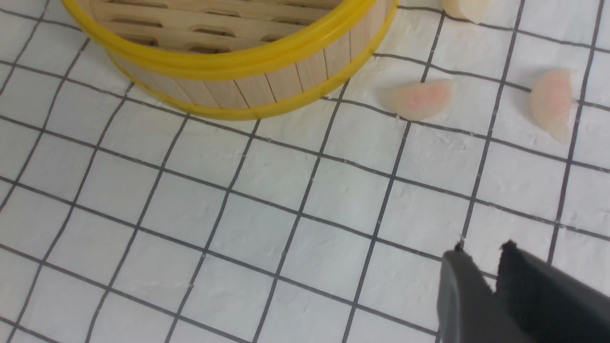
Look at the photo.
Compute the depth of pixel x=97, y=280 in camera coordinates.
~271 mm
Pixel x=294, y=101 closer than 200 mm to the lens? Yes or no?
no
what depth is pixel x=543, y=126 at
~269 mm
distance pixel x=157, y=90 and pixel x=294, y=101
~89 mm
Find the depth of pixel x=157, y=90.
~281 mm
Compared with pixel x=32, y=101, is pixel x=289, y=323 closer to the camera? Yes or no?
yes
